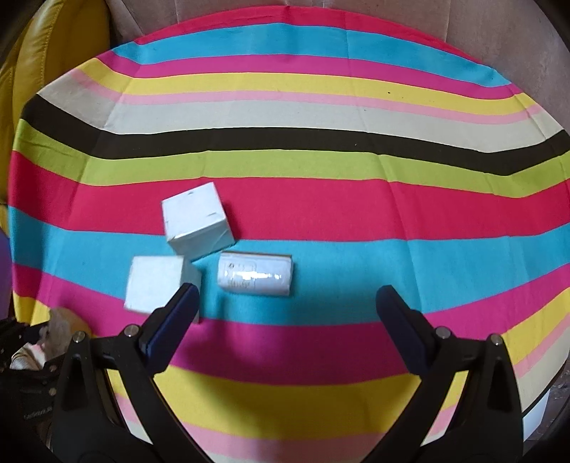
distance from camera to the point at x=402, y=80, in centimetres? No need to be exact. 27 centimetres.
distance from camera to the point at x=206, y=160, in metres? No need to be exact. 0.22 metres.
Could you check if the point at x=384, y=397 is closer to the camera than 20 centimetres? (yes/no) Yes.
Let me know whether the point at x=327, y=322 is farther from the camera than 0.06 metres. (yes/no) Yes.
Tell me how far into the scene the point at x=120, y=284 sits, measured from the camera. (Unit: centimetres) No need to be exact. 15 centimetres.
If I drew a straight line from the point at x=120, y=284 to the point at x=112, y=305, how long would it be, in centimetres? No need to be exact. 2 centimetres.
